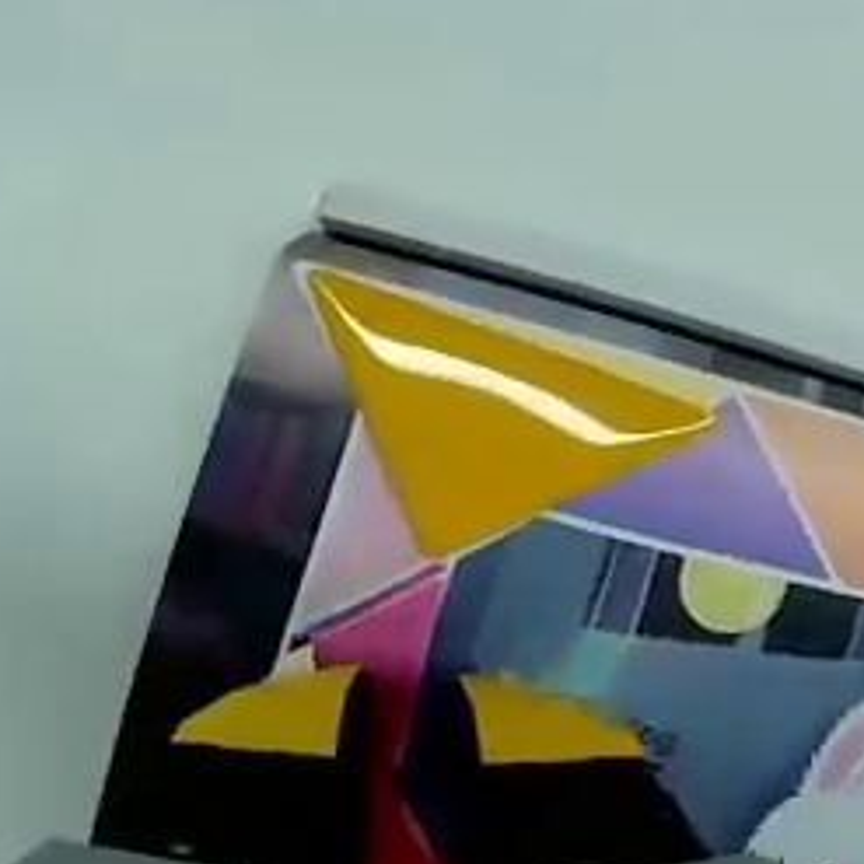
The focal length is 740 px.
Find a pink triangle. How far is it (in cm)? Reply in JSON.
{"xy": [365, 550], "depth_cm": 13.3}
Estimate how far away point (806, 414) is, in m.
0.14
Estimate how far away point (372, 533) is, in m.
0.13
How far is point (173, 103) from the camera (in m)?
0.18
